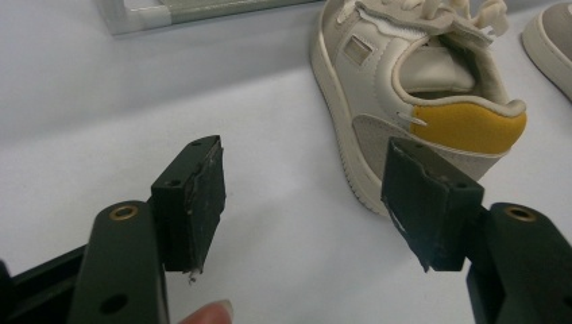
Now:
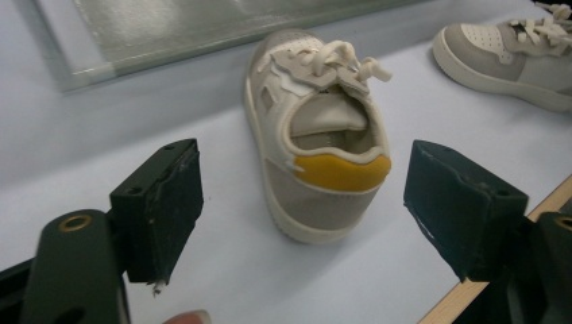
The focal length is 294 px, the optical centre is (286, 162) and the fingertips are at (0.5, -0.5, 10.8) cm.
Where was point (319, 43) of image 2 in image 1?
out of view
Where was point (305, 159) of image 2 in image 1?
[430, 110]
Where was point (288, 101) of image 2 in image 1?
[394, 47]
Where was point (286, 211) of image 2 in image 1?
[379, 178]
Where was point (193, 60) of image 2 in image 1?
[254, 14]
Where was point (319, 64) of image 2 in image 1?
[433, 4]
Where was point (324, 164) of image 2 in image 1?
[458, 114]
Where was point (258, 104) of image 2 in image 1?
[338, 59]
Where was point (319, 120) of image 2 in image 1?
[420, 76]
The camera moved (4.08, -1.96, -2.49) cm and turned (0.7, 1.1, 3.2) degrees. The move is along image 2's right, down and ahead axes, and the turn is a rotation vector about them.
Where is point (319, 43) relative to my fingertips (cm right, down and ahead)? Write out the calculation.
Match in image 1: out of view, so can't triangulate
Estimated depth ~ 20.8 cm
Right of the camera = (x - centre x) * depth / focal length = (319 - 286) * 20.8 / 294 = 2.3 cm
Down from the camera = (y - centre y) * depth / focal length = (43 - 162) * 20.8 / 294 = -8.4 cm
Offset = (right, down, depth) - fingertips = (2.3, -8.4, 20.8) - (0.5, -0.5, 10.8) = (1.8, -7.9, 10.0) cm
Between the fingers? no
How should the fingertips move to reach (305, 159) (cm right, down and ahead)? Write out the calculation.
Match in image 1: (430, 110)
Lens distortion: small
Corrected for the turn = (430, 110) rotated by (-0.7, -1.1, -3.2) degrees = (420, 106)
Parallax in x = 420 - 305 = 115 px
Pixels from centre = 420 - 286 = 134 px
Depth = (focal length * move right - pixels from centre * move ahead) / parallax = (294 * 4.08 - 134 * (-2.49)) / 115 = (1199.52 - (-333.66)) / 115 = 1533.18 / 115 = 13.3 cm
Right of the camera = (x - centre x) * depth / focal length = (305 - 286) * 13.3 / 294 = 0.9 cm
Down from the camera = (y - centre y) * depth / focal length = (159 - 162) * 13.3 / 294 = -0.1 cm
Offset = (right, down, depth) - fingertips = (0.9, -0.1, 13.3) - (0.5, -0.5, 10.8) = (0.4, 0.4, 2.5) cm
Between the fingers? no
